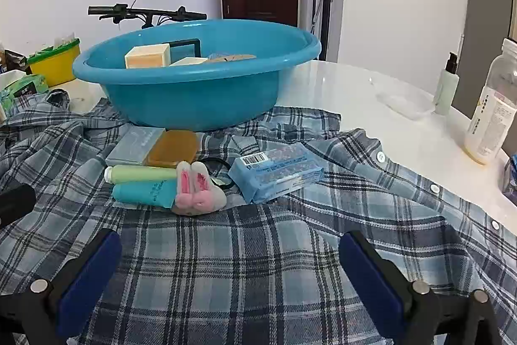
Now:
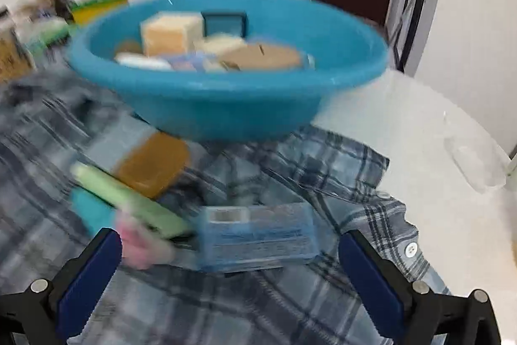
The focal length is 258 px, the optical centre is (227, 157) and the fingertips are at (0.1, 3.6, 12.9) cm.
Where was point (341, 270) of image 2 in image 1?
[341, 177]
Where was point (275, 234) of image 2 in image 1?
[290, 161]
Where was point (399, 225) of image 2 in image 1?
[366, 140]
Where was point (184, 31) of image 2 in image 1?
[162, 55]
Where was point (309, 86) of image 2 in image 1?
[275, 65]
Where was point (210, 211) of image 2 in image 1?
[241, 159]
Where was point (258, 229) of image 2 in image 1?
[277, 162]
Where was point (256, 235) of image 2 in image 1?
[279, 165]
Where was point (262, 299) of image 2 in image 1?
[301, 209]
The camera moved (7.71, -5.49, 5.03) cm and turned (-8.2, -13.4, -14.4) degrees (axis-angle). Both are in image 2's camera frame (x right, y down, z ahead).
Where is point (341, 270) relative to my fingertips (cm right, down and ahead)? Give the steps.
Same point in image 1: (341, 177)
Lens distortion: too large to triangulate
Estimated depth ~ 15.2 cm
Right of the camera ~ 7.8 cm
Down from the camera ~ 7.7 cm
Offset = (right, down, depth) - fingertips = (7.8, 7.7, 15.2) - (0.1, 3.6, 12.9) = (7.7, 4.1, 2.3) cm
Would the fingertips close on that exact spot? no
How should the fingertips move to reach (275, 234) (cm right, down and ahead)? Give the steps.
Same point in image 1: (290, 161)
Lens distortion: small
Corrected for the turn = (290, 161) rotated by (8.2, 13.4, 14.4) degrees = (360, 148)
Parallax in y = 148 - 234 = -86 px
Pixels from centre = 148 - 157 = -9 px
Depth = (focal length * move down - pixels from centre * move ahead) / parallax = (258 * (-5.49) - (-9) * 5.03) / (-86) = (-1416.42 - (-45.27)) / (-86) = -1371.15 / (-86) = 15.9 cm
Right of the camera ~ 3.1 cm
Down from the camera ~ 5.0 cm
Offset = (right, down, depth) - fingertips = (3.1, 5.0, 15.9) - (0.1, 3.6, 12.9) = (3.0, 1.4, 3.0) cm
Would the fingertips close on that exact spot? no
